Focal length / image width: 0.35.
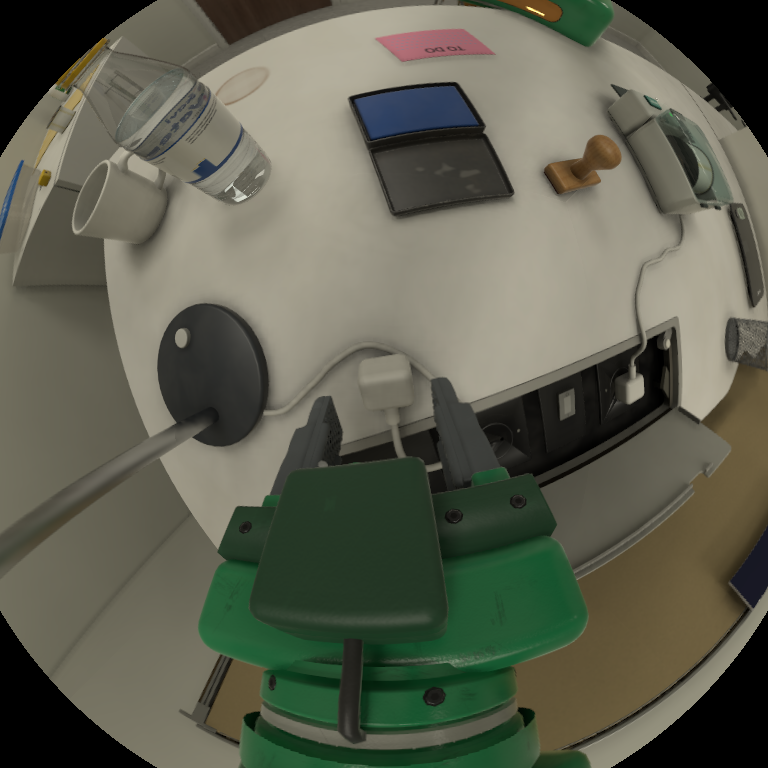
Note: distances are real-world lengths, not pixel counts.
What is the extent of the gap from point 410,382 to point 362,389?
0.103 ft

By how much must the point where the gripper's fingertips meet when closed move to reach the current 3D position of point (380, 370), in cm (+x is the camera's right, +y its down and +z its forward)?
(-0.2, -2.2, 1.6)

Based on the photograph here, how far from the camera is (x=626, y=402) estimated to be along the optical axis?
0.225 metres

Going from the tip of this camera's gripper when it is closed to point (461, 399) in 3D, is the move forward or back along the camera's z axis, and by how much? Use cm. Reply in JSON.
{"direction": "forward", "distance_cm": 6.0}

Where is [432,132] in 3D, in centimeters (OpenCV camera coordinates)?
(4.1, -21.3, 15.4)

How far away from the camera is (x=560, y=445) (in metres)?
0.267

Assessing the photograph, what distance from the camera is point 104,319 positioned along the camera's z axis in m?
0.560

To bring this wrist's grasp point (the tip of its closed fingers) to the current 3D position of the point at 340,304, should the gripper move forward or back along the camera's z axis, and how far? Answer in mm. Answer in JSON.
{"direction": "forward", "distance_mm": 48}

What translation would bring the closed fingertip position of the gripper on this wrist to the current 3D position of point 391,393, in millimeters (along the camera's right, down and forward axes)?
(5, -7, 17)

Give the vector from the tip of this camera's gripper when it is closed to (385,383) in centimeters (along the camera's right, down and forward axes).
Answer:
(0.1, -1.4, 1.3)

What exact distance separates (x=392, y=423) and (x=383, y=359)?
47 millimetres

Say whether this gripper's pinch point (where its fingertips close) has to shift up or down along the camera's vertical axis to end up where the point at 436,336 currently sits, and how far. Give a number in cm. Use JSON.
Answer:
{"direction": "up", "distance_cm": 5.1}

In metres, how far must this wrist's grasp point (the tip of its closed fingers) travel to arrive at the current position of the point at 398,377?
0.023

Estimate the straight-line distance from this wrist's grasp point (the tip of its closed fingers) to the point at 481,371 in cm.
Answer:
10.0

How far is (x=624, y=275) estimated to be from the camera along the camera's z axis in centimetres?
18.1

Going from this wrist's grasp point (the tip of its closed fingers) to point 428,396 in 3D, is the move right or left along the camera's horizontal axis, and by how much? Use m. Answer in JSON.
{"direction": "right", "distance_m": 0.036}

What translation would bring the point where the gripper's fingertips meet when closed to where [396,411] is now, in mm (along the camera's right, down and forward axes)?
(9, 6, 33)

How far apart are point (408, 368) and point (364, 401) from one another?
3.7 cm

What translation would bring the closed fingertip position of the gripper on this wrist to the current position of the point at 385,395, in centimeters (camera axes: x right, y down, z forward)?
(0.1, -0.6, 1.8)

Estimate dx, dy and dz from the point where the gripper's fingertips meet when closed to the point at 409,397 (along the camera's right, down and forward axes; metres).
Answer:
(0.017, -0.005, 0.020)
